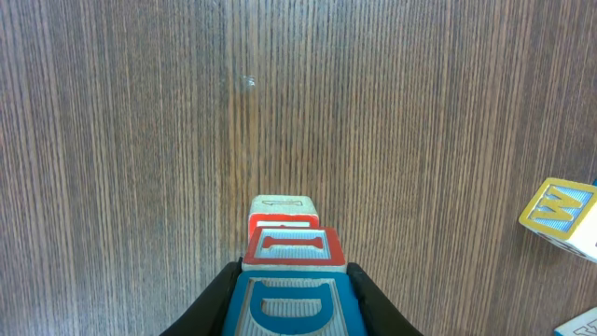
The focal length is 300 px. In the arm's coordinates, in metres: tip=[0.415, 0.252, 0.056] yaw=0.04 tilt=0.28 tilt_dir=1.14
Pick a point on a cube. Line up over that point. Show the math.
Cube: at (278, 210)
Going straight down, the gripper lands at: (280, 211)
Gap right in the picture ~ -0.003 m
Gap up in the picture ~ 0.009 m
Picture right, in the arm's axes = (cos(yaw), sin(yaw)) = (cos(0.04), sin(0.04)) = (0.999, 0.040)
Picture up, in the arm's axes = (-sin(yaw), cos(yaw)) = (-0.040, 0.999)
Move = gap right * picture right + gap up * picture up = -0.003 * (0.999, 0.040) + 0.009 * (-0.040, 0.999) = (-0.003, 0.009) m
Goal = tip + move = (0.415, 0.252) + (-0.003, 0.009) = (0.412, 0.261) m
Length of the move = sqrt((-0.003)**2 + 0.009**2) = 0.009 m
Already lined up (within 0.02 m)? 0.009 < 0.02, so yes
